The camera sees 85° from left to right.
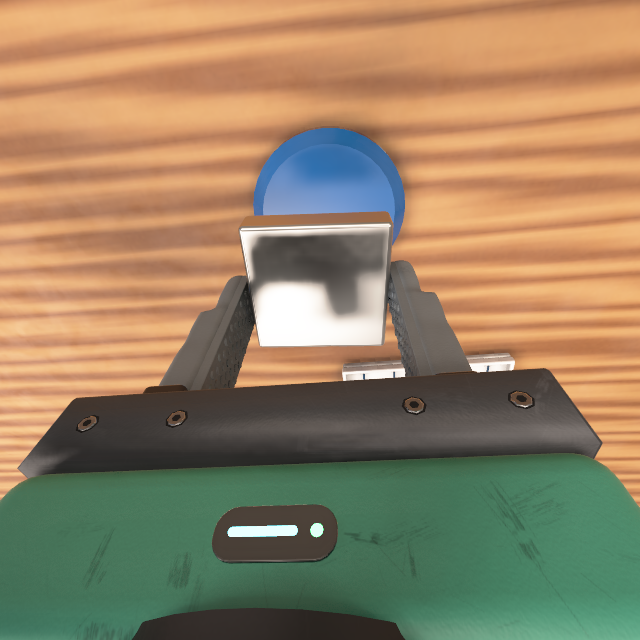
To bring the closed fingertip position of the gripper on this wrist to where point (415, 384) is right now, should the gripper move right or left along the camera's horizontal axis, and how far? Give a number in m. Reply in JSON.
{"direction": "right", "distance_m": 0.021}

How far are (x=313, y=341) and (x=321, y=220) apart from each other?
0.06 metres

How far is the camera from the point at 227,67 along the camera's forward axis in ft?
0.71

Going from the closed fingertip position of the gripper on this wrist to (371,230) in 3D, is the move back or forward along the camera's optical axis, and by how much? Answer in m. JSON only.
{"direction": "back", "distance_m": 0.031}

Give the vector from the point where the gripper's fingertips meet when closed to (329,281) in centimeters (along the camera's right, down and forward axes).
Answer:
(0.4, -0.1, -1.8)

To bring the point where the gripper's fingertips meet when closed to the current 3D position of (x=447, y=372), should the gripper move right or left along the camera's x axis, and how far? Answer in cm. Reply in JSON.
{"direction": "right", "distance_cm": 3.4}

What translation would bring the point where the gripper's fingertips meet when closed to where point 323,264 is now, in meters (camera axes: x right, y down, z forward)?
(0.001, -0.007, -0.023)

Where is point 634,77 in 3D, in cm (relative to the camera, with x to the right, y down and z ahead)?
(19.2, -14.8, 21.3)

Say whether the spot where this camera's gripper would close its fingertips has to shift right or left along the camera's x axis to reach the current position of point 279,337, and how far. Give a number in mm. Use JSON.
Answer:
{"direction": "left", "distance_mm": 19}

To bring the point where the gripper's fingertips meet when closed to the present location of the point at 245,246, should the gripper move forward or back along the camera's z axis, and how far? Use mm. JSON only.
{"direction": "back", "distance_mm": 26}

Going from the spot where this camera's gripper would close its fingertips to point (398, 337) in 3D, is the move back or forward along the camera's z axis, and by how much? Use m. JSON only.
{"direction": "back", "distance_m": 0.034}

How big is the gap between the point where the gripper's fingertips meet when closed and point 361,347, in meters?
0.18

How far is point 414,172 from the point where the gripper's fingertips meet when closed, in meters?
0.14

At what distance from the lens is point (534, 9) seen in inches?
7.77

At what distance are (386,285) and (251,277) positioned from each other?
0.185 feet

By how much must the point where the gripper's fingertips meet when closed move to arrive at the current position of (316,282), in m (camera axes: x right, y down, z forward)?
(-0.001, 0.000, -0.018)

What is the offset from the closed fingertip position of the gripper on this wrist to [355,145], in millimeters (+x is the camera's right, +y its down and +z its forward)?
(23, -97, 61)

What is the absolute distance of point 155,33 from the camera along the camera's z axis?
0.685 ft

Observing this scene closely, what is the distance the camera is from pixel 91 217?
0.28 meters
